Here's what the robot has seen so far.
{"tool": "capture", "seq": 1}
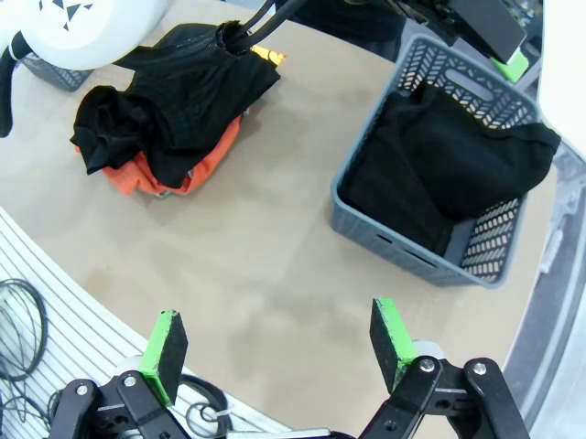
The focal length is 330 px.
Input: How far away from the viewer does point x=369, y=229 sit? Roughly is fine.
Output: Close to 361mm.
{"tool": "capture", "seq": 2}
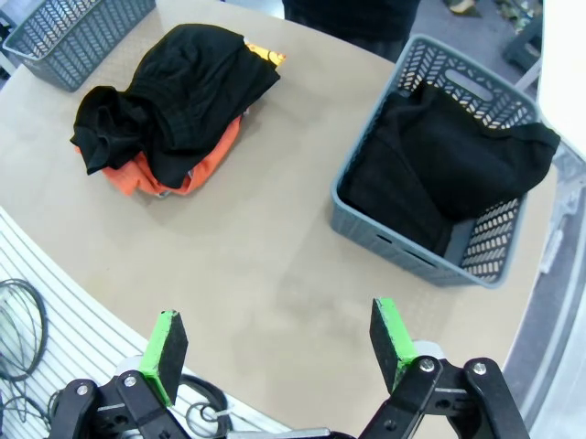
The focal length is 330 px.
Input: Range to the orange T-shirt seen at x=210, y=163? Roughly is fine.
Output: The depth is 451mm.
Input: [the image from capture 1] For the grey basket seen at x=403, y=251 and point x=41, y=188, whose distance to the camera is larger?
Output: That would be point x=41, y=188.
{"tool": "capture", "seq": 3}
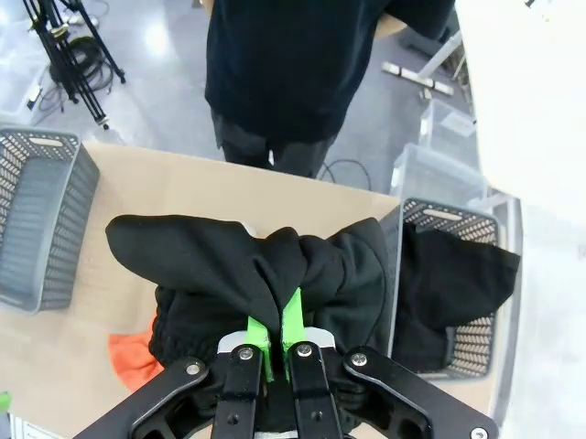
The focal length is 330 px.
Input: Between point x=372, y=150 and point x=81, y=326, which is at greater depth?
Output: Point x=372, y=150, I'd say.
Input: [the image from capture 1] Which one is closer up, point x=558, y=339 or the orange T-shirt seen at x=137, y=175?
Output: The orange T-shirt seen at x=137, y=175 is nearer.
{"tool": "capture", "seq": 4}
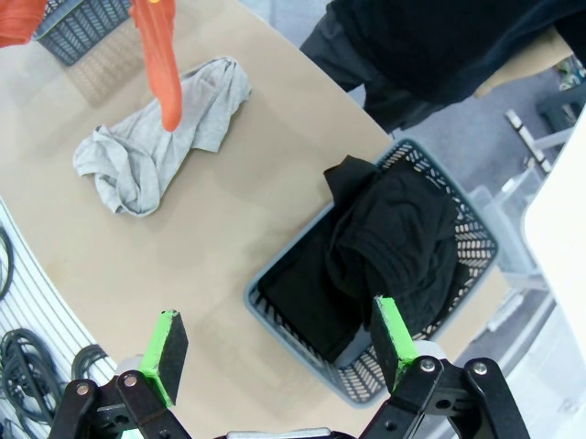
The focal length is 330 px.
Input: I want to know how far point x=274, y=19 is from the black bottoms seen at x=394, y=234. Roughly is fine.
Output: Around 1520mm.
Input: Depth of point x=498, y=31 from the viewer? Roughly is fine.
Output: The camera is 366mm from point x=498, y=31.
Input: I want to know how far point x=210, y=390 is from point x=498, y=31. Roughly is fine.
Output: The distance is about 717mm.
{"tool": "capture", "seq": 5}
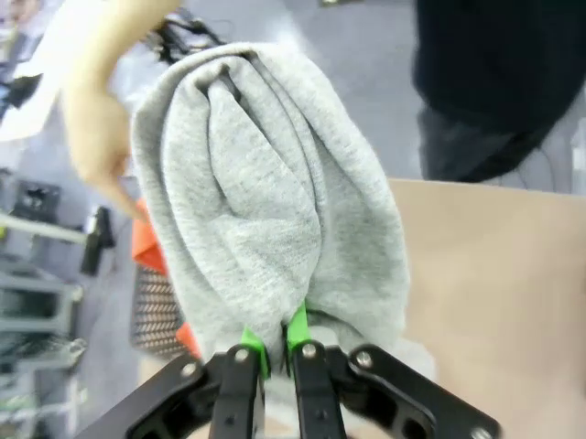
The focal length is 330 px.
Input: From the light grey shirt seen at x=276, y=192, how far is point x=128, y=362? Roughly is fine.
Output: About 2008mm, straight-line.
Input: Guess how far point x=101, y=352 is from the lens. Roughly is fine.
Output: The camera is 1771mm from point x=101, y=352.
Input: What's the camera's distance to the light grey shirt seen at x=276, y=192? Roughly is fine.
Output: 107mm or so.
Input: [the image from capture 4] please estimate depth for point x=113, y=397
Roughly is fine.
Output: Somewhere near 86mm.
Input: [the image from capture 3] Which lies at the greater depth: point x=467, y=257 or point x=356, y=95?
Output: I'd go with point x=356, y=95.
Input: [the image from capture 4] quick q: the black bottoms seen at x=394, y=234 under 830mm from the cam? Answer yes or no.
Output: Yes
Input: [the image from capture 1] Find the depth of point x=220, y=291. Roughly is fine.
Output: About 437mm.
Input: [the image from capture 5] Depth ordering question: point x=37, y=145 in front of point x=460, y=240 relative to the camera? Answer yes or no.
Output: No
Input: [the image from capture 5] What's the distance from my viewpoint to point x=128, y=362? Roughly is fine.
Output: I'd say 1680mm.
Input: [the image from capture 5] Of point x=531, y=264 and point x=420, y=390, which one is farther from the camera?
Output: Point x=531, y=264, it's more distant.
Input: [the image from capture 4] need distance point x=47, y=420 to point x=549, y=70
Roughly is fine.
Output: I'd say 3064mm.
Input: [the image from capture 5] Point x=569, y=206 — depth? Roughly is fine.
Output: About 408mm.
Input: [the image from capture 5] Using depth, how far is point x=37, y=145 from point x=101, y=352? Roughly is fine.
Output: roughly 2273mm
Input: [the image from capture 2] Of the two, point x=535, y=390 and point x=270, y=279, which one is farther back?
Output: It's point x=535, y=390.
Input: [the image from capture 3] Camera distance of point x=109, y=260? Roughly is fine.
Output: Somewhere near 537mm.
